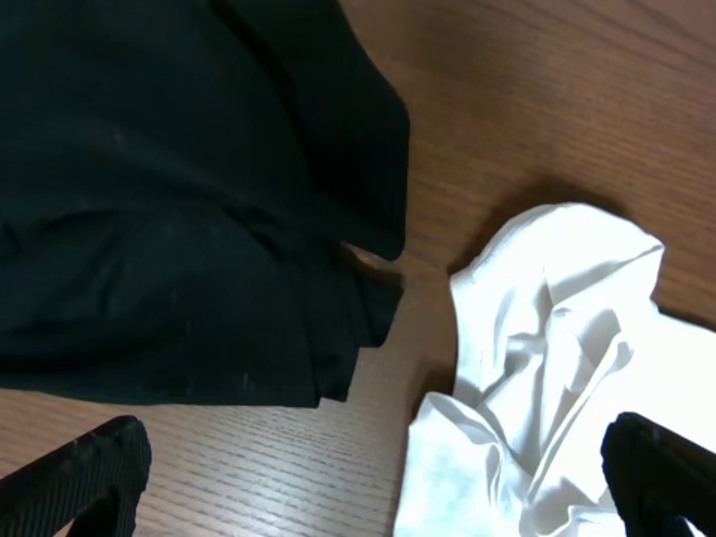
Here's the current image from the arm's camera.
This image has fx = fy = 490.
Operator: In this picture, how far from the camera is pixel 495,64 in cm?
Robot: Its depth is about 32.2 centimeters.
Operator: What's the z-distance of pixel 592,364 from the camera in cm?
Robot: It's about 28.9 centimeters away.
Operator: I wonder if pixel 639,446 is further away from the camera than pixel 391,275.
Robot: No.
Operator: Nearer to camera: pixel 484,221, or pixel 166,388?
Robot: Pixel 166,388 is the nearer one.
Operator: Quick one: depth of pixel 509,51 in cm?
Robot: It's roughly 32.2 centimeters from the lens.
